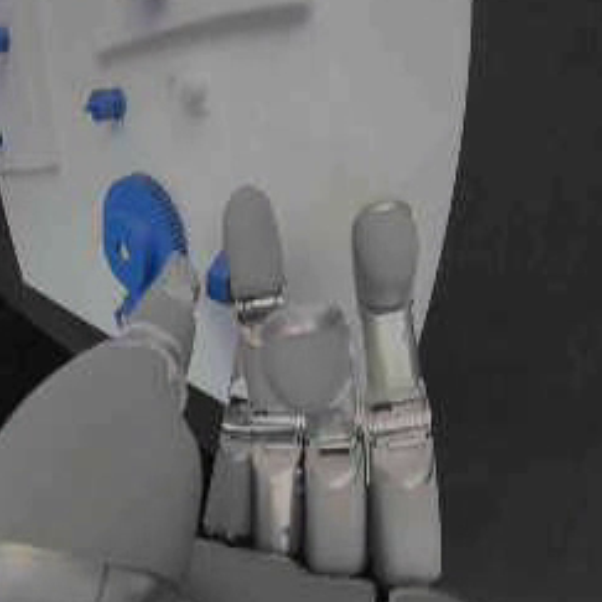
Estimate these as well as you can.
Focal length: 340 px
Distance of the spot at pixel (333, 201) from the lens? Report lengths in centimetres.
It's about 13.9 centimetres away.
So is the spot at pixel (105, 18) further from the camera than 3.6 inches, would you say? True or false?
True.
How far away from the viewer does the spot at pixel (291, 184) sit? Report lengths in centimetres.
Approximately 14.1 centimetres.
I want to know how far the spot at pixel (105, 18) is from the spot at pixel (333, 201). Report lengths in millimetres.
I get 135 millimetres.
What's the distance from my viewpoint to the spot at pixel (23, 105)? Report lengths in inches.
I'd say 6.7 inches.
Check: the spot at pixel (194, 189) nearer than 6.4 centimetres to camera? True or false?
False.
